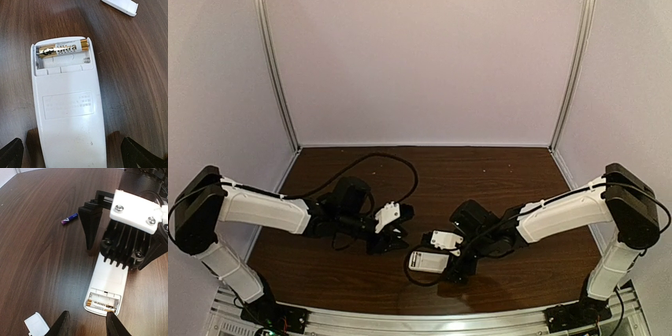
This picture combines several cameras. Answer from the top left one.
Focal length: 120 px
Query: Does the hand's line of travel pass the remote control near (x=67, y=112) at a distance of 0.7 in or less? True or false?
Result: False.
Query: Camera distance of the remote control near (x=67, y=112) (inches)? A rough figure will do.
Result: 3 in.
